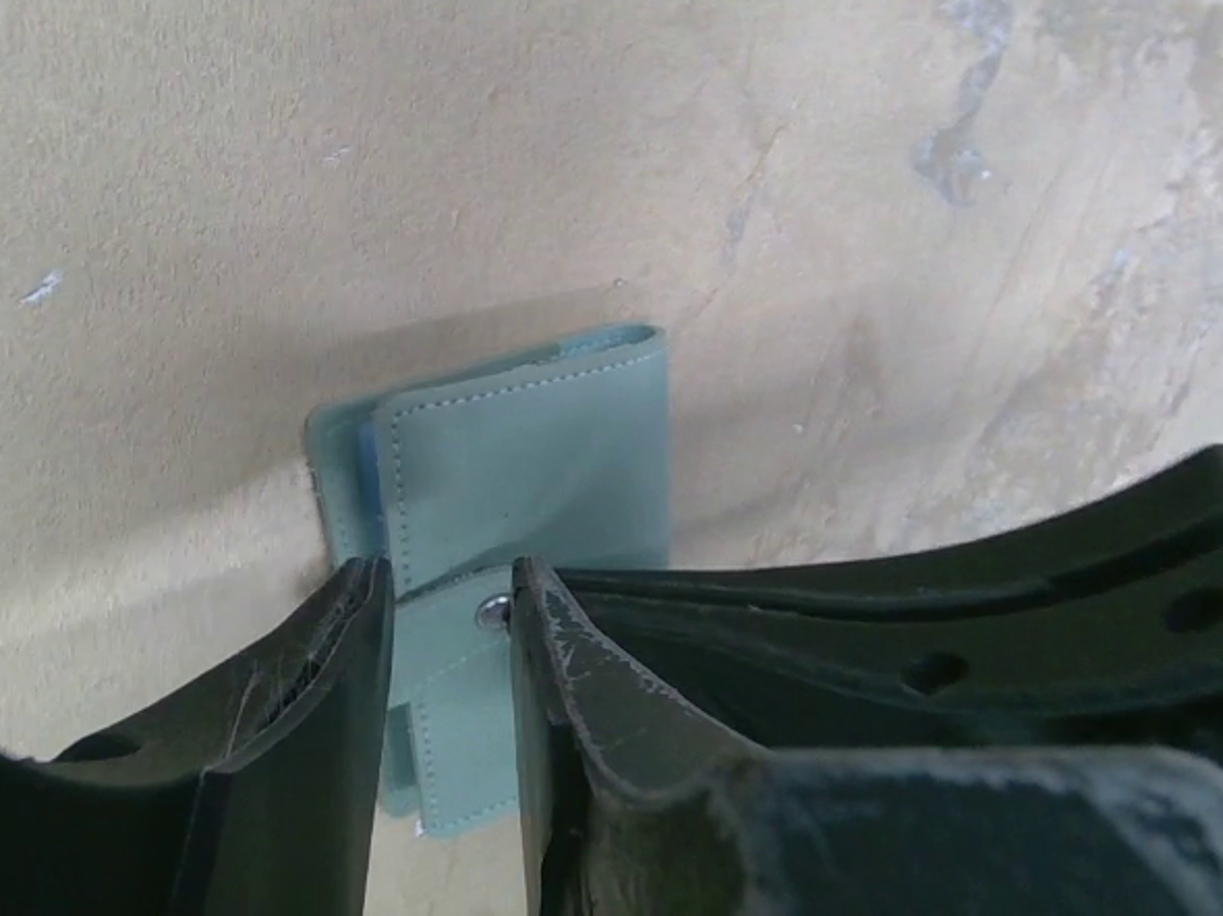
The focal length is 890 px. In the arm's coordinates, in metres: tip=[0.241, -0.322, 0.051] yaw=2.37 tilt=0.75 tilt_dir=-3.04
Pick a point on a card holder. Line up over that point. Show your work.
Card holder: at (492, 465)
Going straight down, the gripper lands at: (388, 528)
Error right in the picture ≈ 0.021 m
Error up in the picture ≈ 0.010 m
Picture right, in the arm's axes = (cos(yaw), sin(yaw)) = (cos(2.37), sin(2.37)) = (-0.717, 0.697)
Picture up, in the arm's axes = (-sin(yaw), cos(yaw)) = (-0.697, -0.717)
Move = error right × picture right + error up × picture up = 0.021 × (-0.717, 0.697) + 0.010 × (-0.697, -0.717) = (-0.022, 0.007) m
Target = tip + move = (0.241, -0.322) + (-0.022, 0.007) = (0.219, -0.315) m
Length of the move = √((-0.022)² + 0.007²) = 0.023 m
Already lined up (within 0.02 m)? 0.023 ≥ 0.02, so no
